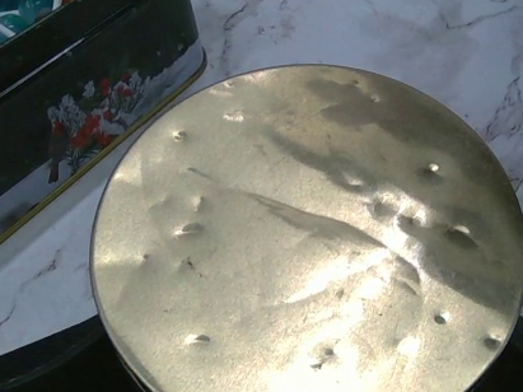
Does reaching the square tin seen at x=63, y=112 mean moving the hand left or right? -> left
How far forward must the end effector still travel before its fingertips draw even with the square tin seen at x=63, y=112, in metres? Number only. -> 0.05
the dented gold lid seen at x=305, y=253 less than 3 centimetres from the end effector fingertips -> Nope.
